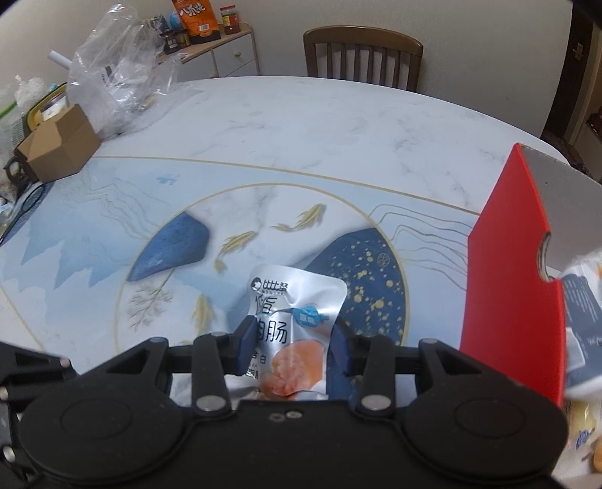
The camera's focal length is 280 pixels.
The depth of the spot at (x=287, y=378) is 14 centimetres.
The z-distance from the camera to the spot at (x=309, y=147) is 32 centimetres.
The spot at (x=309, y=147) lies at a distance from the spot at (x=438, y=308) of about 23 centimetres.
Measured in 3D, the distance from the spot at (x=213, y=152) to the spot at (x=62, y=301) is 26 centimetres.
For the spot at (x=213, y=152) versus the spot at (x=438, y=308), closer to the camera is the spot at (x=438, y=308).
The range from the camera to the spot at (x=471, y=342) is 16 centimetres.
